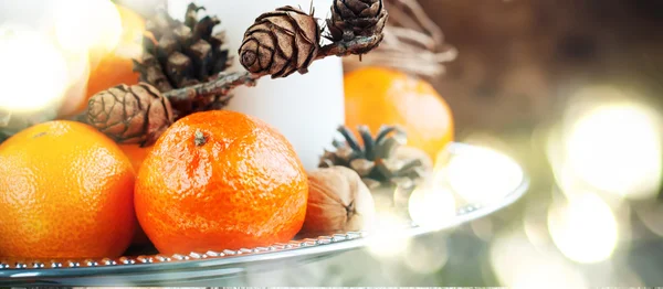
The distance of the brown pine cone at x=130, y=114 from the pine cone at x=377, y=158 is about 4.8 inches.
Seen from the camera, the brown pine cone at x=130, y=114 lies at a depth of 13.0 inches.
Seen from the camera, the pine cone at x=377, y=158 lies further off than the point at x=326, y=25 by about 3.6 inches.
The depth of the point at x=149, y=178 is 12.0 inches.
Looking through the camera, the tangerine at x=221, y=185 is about 11.6 inches away.
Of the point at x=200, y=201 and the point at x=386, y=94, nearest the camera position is the point at x=200, y=201.
